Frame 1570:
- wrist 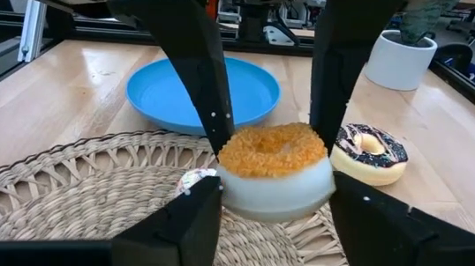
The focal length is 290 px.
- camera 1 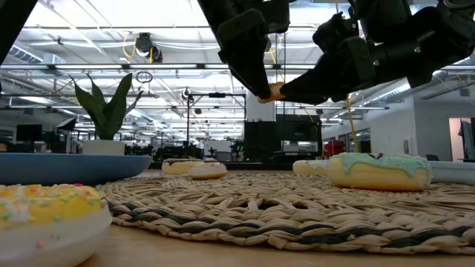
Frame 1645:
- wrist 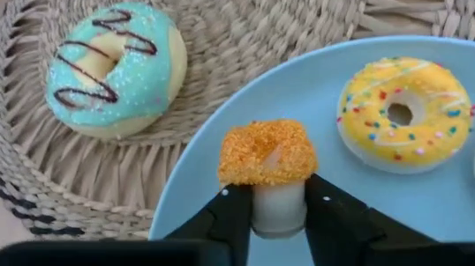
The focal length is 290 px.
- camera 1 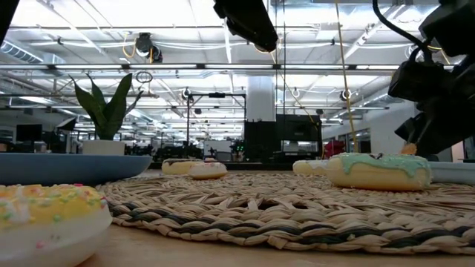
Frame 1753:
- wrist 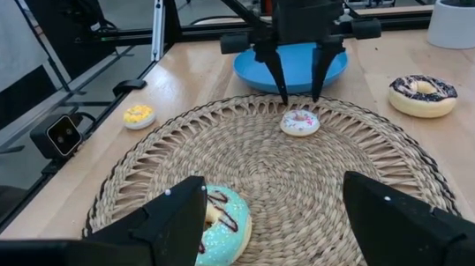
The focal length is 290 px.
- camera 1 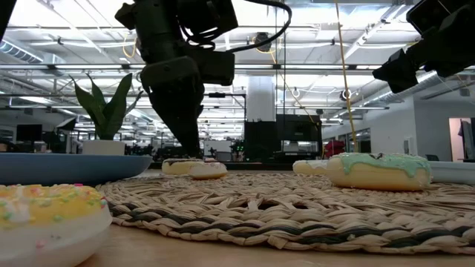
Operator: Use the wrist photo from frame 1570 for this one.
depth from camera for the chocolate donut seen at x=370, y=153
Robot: Depth: 11.1 inches.
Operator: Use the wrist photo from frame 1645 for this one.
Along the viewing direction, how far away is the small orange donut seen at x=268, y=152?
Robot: It's 3.9 inches away.
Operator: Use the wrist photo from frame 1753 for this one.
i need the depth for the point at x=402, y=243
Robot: 2.8 inches, roughly.
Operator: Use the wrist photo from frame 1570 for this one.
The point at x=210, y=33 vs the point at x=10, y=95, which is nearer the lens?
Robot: The nearer one is the point at x=210, y=33.
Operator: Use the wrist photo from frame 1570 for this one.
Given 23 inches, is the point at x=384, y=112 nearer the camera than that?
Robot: yes
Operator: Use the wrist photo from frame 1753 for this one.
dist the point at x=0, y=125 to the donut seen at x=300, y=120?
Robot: approx 99.0 inches
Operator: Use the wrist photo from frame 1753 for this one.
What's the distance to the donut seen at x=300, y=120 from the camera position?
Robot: I'd estimate 13.9 inches.
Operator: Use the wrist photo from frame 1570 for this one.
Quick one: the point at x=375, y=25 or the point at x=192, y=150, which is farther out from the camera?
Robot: I'd go with the point at x=192, y=150.
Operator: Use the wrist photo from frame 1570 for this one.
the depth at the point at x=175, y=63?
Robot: Close to 4.3 inches.
